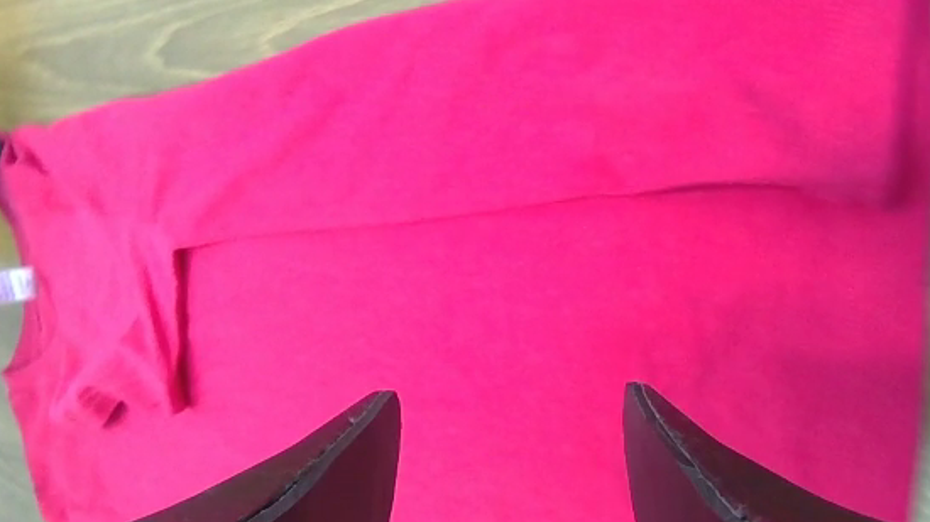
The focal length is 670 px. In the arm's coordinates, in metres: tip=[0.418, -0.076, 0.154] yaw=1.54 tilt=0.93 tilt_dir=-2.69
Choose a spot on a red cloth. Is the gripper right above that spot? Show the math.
Red cloth: pixel (648, 164)
Where the gripper would land: (692, 338)
Offset right in the image ≈ -0.014 m
Offset up in the image ≈ 0.065 m
Image right, in the arm's axes = (cos(yaw), sin(yaw)) = (cos(1.54), sin(1.54)) = (0.031, 1.000)
Image up, in the arm's axes = (-sin(yaw), cos(yaw)) = (-1.000, 0.031)
Move = offset right × image right + offset up × image up = -0.014 × (0.031, 1.000) + 0.065 × (-1.000, 0.031) = (-0.065, -0.012) m
Goal = tip + move = (0.418, -0.076) + (-0.065, -0.012) = (0.353, -0.088) m
Length of the move = √((-0.065)² + (-0.012)²) = 0.066 m
Lined up (within 0.02 m)? 0.066 ≥ 0.02, so no
